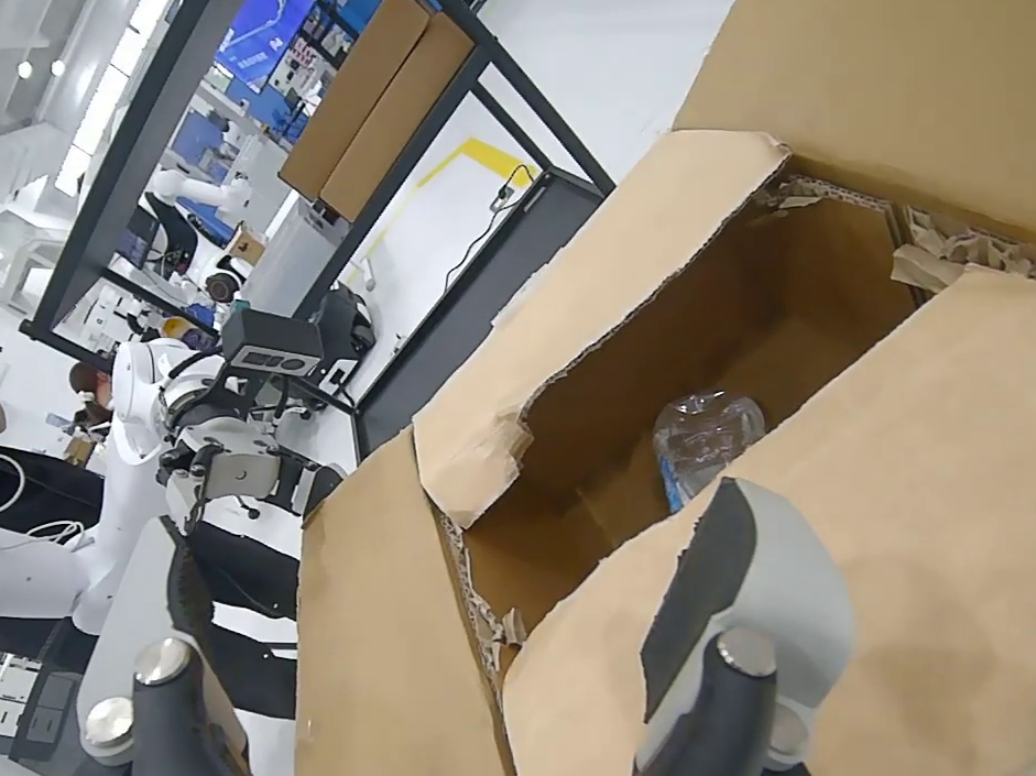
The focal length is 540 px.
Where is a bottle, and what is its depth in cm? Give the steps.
Location: (700, 430)
Edges: (661, 469), (742, 396)
Apparent span = √((742 − 661)² + (469 − 396)²) = 109 px
Real span ≈ 6.7 cm
Depth = focal length × real span / apparent span = 540 × 6.7 / 109 = 33.2 cm
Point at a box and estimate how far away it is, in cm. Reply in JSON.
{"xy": [382, 47], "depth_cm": 72.5}
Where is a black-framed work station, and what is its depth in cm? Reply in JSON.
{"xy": [553, 208], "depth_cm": 113.0}
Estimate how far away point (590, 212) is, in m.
1.038
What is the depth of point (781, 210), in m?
0.246
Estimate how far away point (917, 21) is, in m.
0.175
